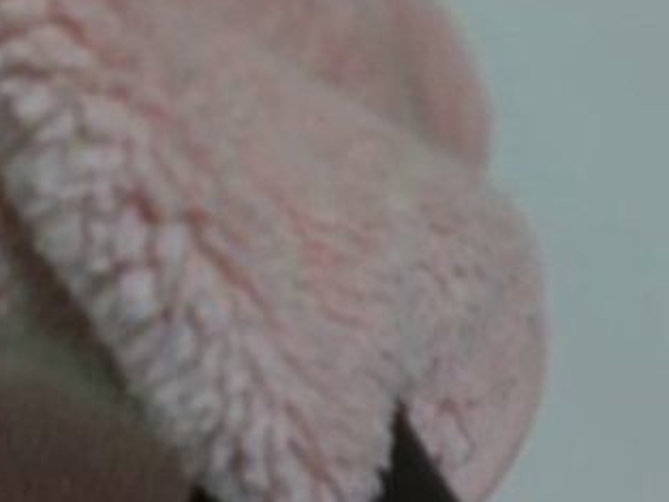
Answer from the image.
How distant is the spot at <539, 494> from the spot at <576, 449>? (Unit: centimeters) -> 1.3
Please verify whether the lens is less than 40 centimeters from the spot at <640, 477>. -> Yes
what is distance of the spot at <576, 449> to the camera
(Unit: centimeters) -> 29.3
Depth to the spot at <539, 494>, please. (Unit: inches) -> 11.4
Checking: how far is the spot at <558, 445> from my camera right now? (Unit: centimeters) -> 29.0
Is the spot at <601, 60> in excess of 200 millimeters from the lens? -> Yes
